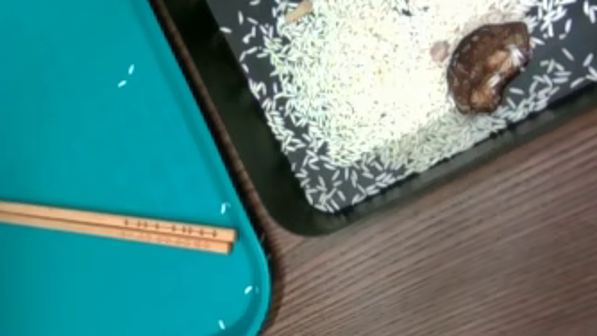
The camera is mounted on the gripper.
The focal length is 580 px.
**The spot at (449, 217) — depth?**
30.0 cm

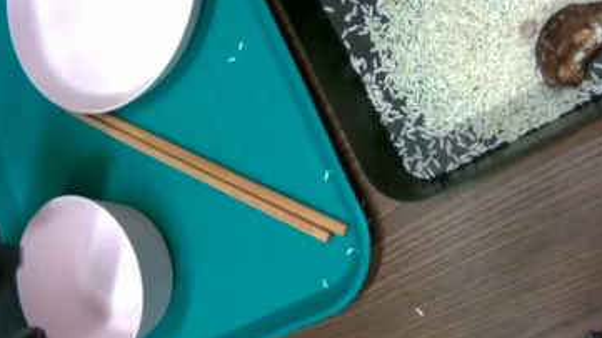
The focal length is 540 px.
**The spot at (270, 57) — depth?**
35.0 cm

